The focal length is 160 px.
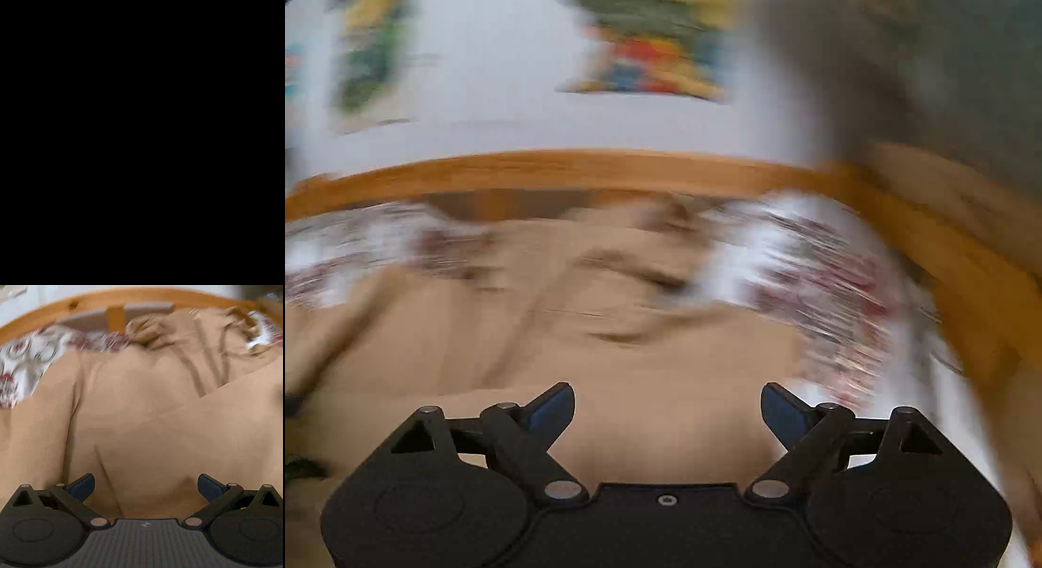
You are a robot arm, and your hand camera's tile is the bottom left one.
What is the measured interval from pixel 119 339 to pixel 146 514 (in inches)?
14.82

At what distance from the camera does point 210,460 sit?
17.7cm

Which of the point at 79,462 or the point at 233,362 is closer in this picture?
the point at 79,462

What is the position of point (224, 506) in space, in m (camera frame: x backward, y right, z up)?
(-0.066, 0.041, -0.039)

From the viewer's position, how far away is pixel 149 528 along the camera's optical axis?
55 millimetres

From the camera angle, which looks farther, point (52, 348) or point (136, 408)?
point (52, 348)

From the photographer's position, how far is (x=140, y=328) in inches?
12.67

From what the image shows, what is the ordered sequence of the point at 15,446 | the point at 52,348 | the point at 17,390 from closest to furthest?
the point at 15,446, the point at 17,390, the point at 52,348

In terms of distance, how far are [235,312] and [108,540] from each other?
490 mm

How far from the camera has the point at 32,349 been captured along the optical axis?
0.304 m

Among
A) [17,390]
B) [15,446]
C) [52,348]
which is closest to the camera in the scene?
[15,446]

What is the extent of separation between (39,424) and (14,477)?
0.081m

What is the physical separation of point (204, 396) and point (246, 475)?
120 mm

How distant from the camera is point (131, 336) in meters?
0.325

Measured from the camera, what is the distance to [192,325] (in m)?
0.292

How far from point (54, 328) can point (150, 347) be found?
299 millimetres

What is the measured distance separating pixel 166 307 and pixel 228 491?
52.3cm

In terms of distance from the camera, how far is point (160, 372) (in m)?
0.233

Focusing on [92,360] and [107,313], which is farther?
[107,313]

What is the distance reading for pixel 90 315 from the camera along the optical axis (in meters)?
0.370

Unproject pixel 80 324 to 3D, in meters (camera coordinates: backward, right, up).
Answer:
(-0.384, -0.180, 0.300)

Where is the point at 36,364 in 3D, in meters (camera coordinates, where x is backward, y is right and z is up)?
(-0.303, -0.246, 0.147)

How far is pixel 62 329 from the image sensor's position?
14.47 inches
